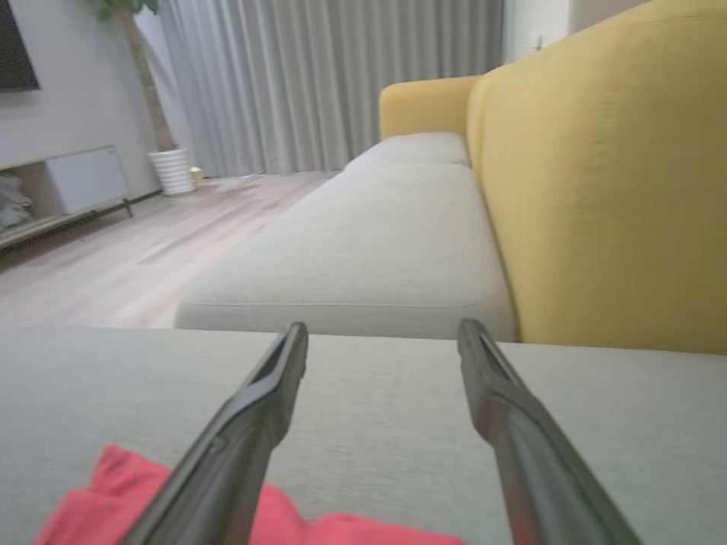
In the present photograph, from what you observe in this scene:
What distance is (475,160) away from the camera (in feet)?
5.030

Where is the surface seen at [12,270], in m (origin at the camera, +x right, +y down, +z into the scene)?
(-1.813, -0.011, 1.944)

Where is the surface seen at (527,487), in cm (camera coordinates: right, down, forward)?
(2.8, 3.7, 6.1)

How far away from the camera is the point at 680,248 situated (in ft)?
1.208

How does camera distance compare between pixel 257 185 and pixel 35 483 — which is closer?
pixel 35 483

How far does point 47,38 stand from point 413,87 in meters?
2.382

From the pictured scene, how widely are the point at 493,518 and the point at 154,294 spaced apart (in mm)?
1556

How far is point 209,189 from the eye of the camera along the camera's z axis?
11.295 ft

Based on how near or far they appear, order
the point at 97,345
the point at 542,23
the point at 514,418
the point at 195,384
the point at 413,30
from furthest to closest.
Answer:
1. the point at 413,30
2. the point at 542,23
3. the point at 97,345
4. the point at 195,384
5. the point at 514,418

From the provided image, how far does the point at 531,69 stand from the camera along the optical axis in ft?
2.215

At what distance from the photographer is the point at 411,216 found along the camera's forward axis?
80.3 centimetres

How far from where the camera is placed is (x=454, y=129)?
8.317ft

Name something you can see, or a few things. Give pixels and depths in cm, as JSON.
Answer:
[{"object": "garment", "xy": [108, 488], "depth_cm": 20.0}]

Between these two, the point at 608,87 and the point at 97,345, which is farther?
the point at 97,345

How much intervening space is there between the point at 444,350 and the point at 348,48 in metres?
3.568

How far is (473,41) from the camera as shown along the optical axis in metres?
3.139

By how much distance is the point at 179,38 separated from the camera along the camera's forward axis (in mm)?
3518

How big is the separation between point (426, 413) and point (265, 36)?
12.732 feet
